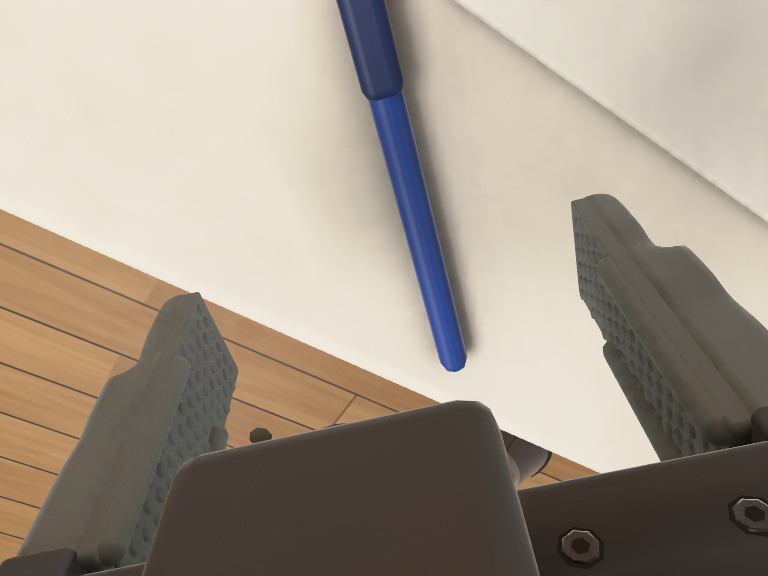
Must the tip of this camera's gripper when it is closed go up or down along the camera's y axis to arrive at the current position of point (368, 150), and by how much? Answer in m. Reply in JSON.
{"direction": "up", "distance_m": 0.046}

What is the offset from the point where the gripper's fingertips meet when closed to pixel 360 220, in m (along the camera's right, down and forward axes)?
(-0.010, -0.025, 0.054)

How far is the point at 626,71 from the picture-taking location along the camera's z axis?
0.184m

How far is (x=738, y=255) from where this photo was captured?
0.228 meters

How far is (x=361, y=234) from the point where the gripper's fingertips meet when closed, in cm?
6.1

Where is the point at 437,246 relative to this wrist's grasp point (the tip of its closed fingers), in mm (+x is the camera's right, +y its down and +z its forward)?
(16, -15, 51)

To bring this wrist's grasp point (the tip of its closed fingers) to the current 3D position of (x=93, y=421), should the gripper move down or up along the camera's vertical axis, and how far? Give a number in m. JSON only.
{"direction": "down", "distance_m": 0.026}

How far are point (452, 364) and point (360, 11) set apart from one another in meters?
0.131

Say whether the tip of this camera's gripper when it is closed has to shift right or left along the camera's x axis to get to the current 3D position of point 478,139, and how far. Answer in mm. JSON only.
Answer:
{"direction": "right", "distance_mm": 29}

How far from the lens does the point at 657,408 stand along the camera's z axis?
11.3 centimetres

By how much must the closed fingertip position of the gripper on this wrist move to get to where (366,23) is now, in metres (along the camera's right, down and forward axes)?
(-0.007, -0.073, 0.007)

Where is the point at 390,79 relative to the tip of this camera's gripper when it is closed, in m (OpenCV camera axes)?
(0.000, -0.061, 0.016)

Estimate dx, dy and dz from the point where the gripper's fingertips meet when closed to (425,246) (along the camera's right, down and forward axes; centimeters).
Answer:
(1.2, -1.5, 4.9)

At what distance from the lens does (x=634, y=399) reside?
0.121m

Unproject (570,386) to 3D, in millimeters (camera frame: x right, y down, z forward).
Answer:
(80, 42, 260)

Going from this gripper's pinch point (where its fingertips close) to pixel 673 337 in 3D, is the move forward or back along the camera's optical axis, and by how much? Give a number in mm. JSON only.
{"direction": "back", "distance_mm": 59}

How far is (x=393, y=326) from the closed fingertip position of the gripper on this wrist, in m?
0.081

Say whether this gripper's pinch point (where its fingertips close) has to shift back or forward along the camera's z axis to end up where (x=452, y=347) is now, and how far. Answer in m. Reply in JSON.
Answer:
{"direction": "forward", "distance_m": 0.073}
